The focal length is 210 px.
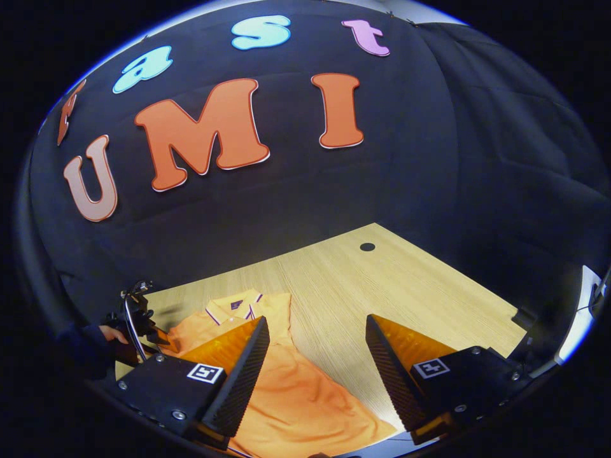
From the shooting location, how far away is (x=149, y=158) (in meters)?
0.416

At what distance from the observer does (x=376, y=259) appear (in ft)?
1.964

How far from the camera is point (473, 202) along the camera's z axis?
0.610 meters

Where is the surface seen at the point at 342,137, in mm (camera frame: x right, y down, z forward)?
(114, -323, 570)

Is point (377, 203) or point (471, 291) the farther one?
point (377, 203)

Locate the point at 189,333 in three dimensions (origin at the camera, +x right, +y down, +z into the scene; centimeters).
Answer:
(-31.4, 31.3, 41.5)

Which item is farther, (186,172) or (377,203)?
(377,203)

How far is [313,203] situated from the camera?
2.207 feet

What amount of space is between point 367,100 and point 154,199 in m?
0.751

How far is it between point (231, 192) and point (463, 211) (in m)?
0.878

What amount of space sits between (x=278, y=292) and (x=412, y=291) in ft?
1.189

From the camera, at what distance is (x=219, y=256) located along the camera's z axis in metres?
0.658

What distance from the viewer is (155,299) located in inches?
22.62

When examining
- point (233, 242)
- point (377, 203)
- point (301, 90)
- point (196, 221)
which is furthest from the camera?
point (377, 203)

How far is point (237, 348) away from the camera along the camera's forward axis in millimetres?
95

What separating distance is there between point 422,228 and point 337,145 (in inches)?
22.14

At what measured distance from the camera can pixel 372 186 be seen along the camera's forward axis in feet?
2.320

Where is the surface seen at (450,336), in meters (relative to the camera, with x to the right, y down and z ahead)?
(0.293, 0.245, 0.277)

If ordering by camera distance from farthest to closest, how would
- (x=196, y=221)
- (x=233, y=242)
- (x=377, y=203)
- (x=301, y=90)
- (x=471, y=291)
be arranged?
(x=377, y=203) → (x=233, y=242) → (x=196, y=221) → (x=301, y=90) → (x=471, y=291)

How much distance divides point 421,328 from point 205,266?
688mm

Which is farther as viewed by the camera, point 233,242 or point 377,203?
point 377,203

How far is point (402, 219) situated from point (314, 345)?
0.701 meters

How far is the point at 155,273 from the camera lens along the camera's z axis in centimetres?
59.3
